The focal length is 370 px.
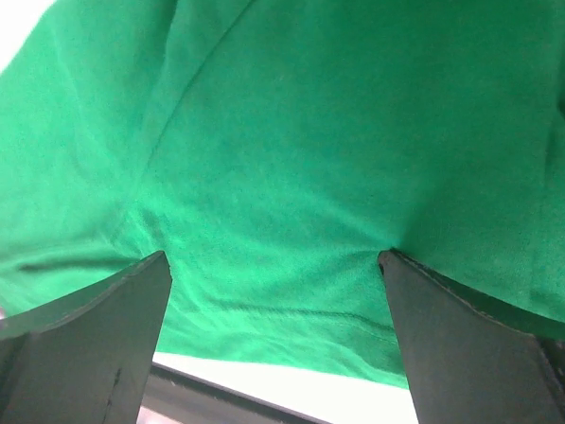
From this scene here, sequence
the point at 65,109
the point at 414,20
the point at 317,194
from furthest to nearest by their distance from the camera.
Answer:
the point at 65,109 → the point at 317,194 → the point at 414,20

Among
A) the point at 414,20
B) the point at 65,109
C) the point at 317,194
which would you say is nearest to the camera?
the point at 414,20

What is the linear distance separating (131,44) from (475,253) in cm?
16.2

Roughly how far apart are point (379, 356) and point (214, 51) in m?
0.16

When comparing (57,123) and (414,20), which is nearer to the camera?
(414,20)

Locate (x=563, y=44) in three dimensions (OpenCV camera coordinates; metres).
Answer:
(0.075, -0.045, 0.099)

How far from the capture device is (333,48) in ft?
0.40

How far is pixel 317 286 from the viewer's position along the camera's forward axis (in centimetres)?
17.4

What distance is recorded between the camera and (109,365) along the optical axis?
0.311 ft

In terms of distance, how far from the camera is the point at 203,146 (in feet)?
0.53

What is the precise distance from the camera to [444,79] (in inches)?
4.52

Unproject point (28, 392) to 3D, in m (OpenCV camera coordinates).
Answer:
(-0.045, 0.032, 0.065)

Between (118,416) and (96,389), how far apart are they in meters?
0.02

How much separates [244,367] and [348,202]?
204mm

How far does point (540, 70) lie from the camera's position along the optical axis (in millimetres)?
104

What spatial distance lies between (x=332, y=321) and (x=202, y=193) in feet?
0.29

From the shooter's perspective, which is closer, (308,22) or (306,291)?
(308,22)

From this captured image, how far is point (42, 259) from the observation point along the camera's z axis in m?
0.30

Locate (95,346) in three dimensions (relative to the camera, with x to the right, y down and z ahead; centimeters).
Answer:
(-4.5, 3.3, 8.8)

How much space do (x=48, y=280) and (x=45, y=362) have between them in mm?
300

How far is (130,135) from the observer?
0.594 ft

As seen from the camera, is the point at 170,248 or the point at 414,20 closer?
the point at 414,20

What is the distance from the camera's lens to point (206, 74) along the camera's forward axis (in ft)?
0.47
